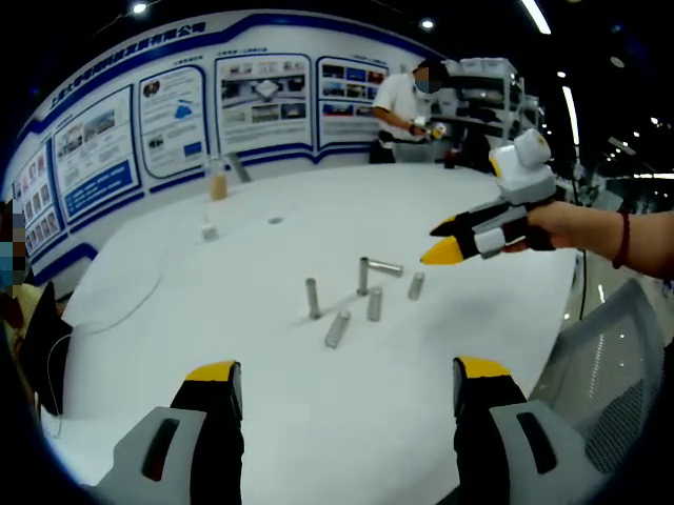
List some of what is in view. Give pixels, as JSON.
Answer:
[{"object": "long light strip", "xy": [537, 16]}]

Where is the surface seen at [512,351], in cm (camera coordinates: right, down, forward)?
(21.7, 12.1, 20.7)

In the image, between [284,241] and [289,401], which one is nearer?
[289,401]

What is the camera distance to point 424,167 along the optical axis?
51.43 inches

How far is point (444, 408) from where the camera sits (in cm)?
16.6

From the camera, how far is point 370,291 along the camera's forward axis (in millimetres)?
315

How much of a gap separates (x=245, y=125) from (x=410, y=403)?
2.28 meters

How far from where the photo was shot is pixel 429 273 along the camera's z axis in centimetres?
35.8

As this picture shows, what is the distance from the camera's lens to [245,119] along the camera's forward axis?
1658mm

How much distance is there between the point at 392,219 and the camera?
21.58 inches

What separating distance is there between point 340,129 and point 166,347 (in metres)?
2.53

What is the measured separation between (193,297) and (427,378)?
1.167 ft

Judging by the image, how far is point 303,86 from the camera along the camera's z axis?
5.711 feet

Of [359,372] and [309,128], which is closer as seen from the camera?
[359,372]

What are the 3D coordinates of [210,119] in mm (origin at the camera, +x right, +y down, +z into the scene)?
(-1205, -1259, 1473)

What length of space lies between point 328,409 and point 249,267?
0.28m

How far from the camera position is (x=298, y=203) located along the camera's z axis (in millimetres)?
662

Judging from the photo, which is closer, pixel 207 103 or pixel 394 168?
pixel 394 168
